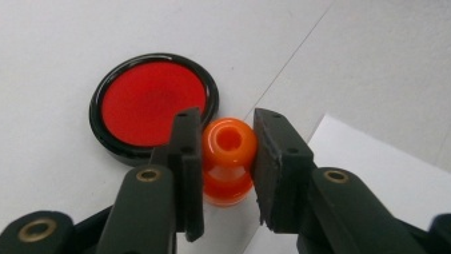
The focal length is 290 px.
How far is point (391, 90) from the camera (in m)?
0.162
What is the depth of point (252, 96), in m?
0.164
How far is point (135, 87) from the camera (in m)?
0.156
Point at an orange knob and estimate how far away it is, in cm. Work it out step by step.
Pixel: (228, 137)
Edge pixels: (230, 118), (230, 205)
Apparent size = 205 - 118 = 87 px
Real size ≈ 3.4 cm
Distance = focal length · real size / apparent size = 290 · 3.4 / 87 = 11.3 cm
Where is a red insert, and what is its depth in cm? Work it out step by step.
Pixel: (156, 90)
Edge pixels: (113, 134), (189, 70)
Apparent size = √((189 - 113)² + (134 - 70)²) = 99 px
Real size ≈ 5.4 cm
Distance = focal length · real size / apparent size = 290 · 5.4 / 99 = 15.8 cm
